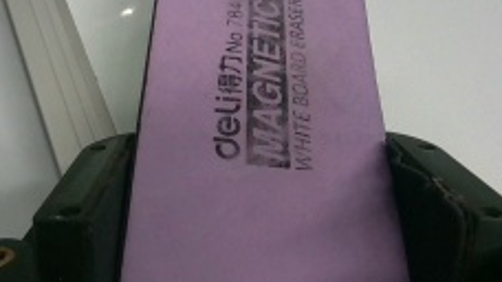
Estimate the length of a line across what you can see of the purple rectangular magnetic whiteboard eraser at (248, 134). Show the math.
Physical size ≈ 5.0 cm
Opposite edges: (139, 128), (385, 143)
Apparent size = √((385 - 139)² + (143 - 128)²) = 246 px
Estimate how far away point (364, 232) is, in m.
0.089
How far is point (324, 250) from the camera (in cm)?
8.6
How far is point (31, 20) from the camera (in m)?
0.143
